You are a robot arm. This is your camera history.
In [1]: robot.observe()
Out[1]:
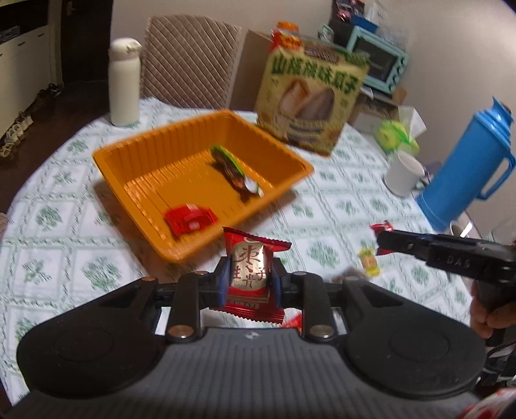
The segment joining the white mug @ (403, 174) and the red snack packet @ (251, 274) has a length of 49.9cm.
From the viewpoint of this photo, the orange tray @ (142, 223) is 23.0cm away.
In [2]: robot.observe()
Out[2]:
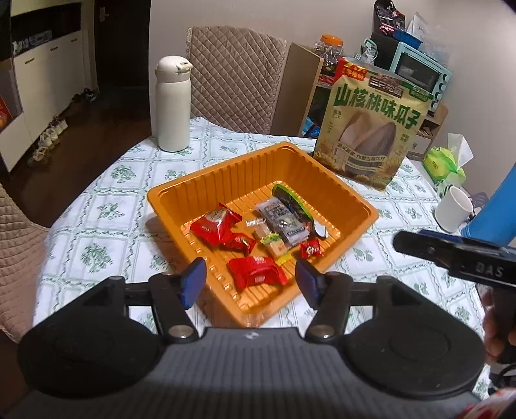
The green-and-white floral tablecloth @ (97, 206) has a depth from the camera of 33.8cm.
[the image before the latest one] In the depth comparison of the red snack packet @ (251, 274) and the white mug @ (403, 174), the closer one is the red snack packet.
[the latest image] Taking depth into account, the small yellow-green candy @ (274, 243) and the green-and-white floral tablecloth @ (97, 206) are 29.1cm apart.
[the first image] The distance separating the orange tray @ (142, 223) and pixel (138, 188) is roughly 13.9cm.
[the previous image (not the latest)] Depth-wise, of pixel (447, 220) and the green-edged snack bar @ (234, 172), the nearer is the green-edged snack bar @ (234, 172).
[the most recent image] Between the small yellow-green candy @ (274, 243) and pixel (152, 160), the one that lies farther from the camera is pixel (152, 160).
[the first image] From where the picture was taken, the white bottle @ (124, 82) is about 38.1cm away.
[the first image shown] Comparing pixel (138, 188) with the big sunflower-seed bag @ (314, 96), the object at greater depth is the big sunflower-seed bag @ (314, 96).
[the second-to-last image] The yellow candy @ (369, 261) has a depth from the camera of 34.2cm.
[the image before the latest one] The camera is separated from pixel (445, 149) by 90.9cm.
